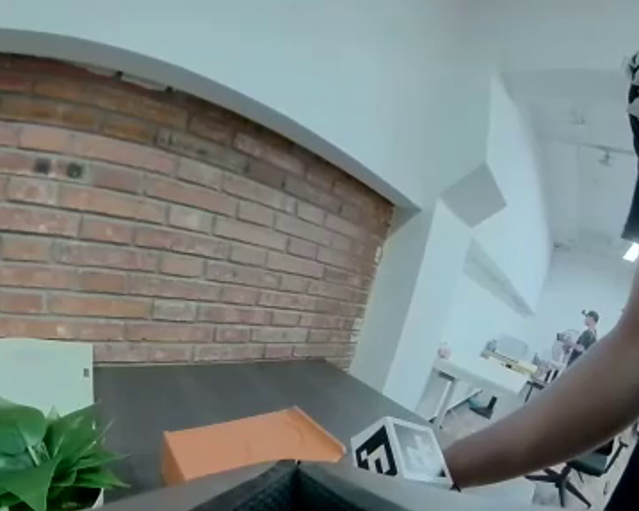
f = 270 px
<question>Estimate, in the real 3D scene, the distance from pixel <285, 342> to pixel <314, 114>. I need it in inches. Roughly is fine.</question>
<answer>28 inches</answer>
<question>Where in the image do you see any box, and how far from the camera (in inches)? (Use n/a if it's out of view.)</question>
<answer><234, 451>, 12 inches</answer>
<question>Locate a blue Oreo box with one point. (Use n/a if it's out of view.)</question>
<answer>n/a</answer>
